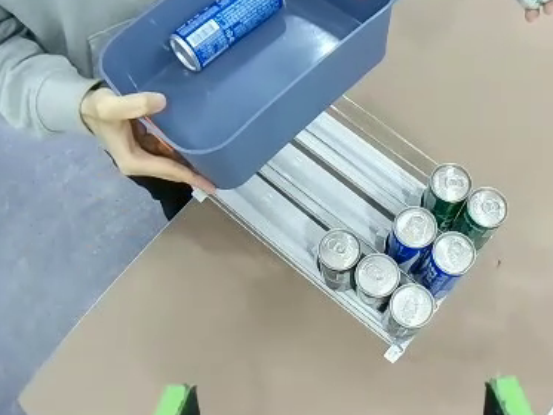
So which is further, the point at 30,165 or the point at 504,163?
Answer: the point at 30,165
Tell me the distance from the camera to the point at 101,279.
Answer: 171.8 cm
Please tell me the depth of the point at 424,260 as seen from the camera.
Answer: 63.0 cm
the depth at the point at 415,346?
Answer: 68.6 cm
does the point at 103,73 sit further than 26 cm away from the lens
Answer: yes
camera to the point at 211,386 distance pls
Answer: 69.6 cm
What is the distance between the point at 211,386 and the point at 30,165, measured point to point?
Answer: 153.4 cm
